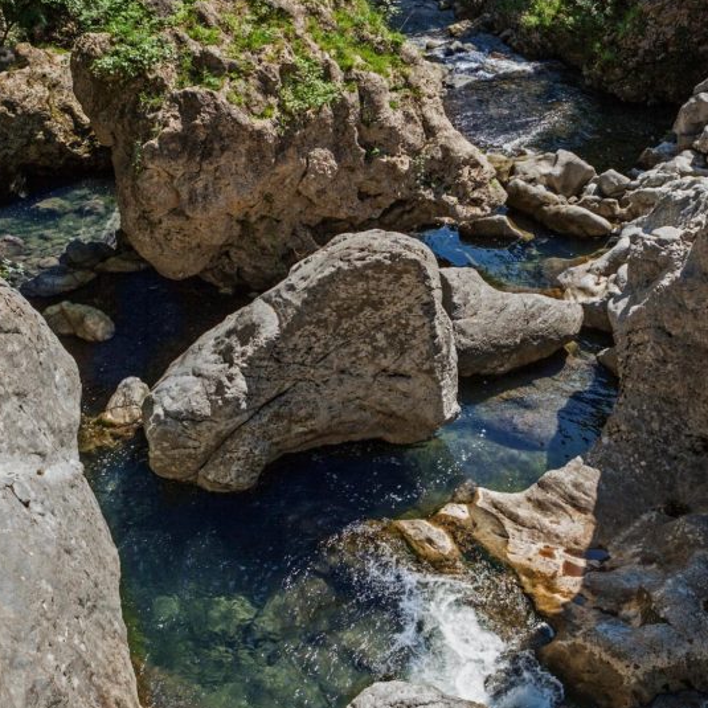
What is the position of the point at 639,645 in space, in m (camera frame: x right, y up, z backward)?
(2.96, -3.02, -8.15)

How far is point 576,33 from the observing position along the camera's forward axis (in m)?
25.3

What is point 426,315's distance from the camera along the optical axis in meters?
10.8

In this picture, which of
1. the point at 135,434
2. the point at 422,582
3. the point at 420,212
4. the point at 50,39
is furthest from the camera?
the point at 50,39

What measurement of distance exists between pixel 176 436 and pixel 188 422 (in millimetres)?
258

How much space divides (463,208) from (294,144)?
3.95 metres

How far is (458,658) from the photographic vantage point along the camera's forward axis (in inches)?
350

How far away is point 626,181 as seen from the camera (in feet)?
58.8

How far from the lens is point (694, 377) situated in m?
10.2

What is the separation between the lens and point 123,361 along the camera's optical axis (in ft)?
42.1

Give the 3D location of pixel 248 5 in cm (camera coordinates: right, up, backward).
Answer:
(-180, 590, -1310)

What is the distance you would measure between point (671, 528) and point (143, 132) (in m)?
9.32

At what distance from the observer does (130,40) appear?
12.1m

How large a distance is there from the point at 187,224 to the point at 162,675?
6840mm

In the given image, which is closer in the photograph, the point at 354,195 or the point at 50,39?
the point at 354,195

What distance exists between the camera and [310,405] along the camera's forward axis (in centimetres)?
1105

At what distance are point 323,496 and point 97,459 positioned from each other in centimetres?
338

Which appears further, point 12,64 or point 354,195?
point 12,64

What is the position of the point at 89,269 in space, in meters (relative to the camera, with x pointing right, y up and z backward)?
(-4.98, 1.59, -14.41)

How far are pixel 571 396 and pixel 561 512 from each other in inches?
118

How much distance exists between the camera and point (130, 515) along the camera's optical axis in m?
10.5

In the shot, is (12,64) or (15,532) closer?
(15,532)

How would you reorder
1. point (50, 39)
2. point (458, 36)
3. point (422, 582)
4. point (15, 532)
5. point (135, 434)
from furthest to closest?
point (458, 36), point (50, 39), point (135, 434), point (422, 582), point (15, 532)
